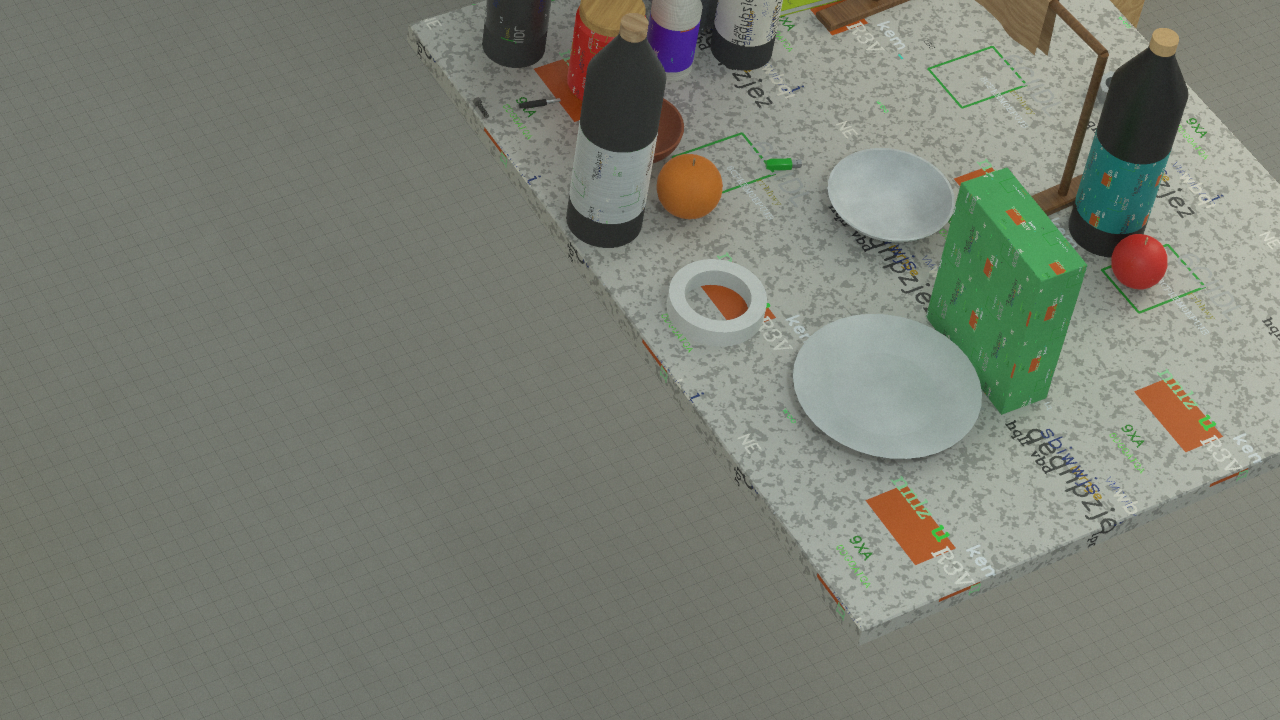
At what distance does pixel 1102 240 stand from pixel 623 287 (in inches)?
22.30

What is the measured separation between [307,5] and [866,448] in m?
1.88

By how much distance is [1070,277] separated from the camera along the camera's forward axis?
366.7 centimetres

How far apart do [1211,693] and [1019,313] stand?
44.14 inches

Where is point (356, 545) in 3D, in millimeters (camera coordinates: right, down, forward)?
(-384, 251, 4637)

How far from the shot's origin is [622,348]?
4928 mm

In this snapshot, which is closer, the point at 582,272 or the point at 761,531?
the point at 582,272

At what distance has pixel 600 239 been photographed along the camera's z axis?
3.90 meters

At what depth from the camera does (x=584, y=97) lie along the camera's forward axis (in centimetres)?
377.7

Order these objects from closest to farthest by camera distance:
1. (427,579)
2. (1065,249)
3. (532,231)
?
(1065,249), (427,579), (532,231)

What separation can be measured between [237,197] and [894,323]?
148.5 cm

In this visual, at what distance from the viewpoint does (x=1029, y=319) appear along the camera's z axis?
368.8 centimetres

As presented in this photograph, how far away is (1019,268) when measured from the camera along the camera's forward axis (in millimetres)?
3674

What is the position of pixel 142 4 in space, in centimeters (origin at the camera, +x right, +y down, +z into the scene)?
(-76.7, -54.8, 528.4)

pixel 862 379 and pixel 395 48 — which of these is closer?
pixel 862 379

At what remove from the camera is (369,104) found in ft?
17.05

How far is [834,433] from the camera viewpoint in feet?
12.27
